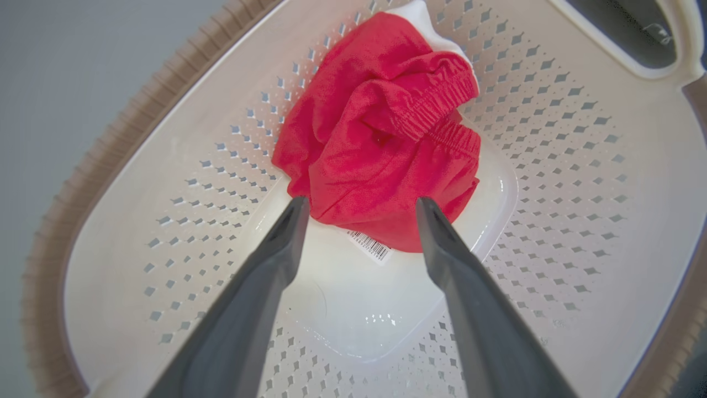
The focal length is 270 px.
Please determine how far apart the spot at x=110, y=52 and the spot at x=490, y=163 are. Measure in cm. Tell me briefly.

The real-world distance between the spot at x=110, y=52 and the spot at x=490, y=163 is approximately 38.4 cm.

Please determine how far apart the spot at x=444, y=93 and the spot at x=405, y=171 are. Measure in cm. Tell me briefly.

The real-world distance between the spot at x=444, y=93 and the spot at x=405, y=171 is approximately 5.3 cm.

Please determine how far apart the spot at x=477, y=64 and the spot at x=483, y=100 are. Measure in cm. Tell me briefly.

The real-world distance between the spot at x=477, y=64 and the spot at x=483, y=100 is approximately 3.0 cm.

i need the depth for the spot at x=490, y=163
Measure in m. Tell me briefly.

Seen from the camera, the spot at x=490, y=163 lies at a depth of 0.240 m.

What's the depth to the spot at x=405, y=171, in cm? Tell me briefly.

The spot at x=405, y=171 is at a depth of 17.4 cm.

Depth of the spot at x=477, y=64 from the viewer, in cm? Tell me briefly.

The z-distance from the camera to the spot at x=477, y=64 is 18.5 cm.

